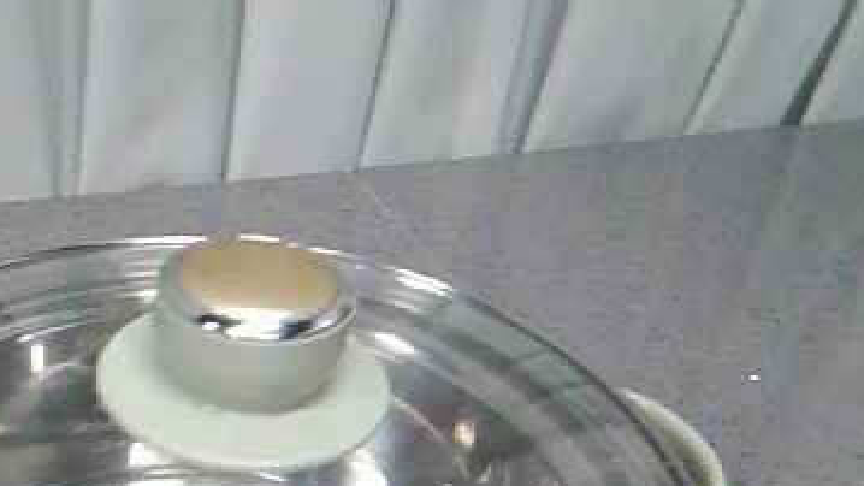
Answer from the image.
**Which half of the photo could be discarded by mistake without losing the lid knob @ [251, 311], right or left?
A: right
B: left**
A

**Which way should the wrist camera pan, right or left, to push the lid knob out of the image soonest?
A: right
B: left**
A

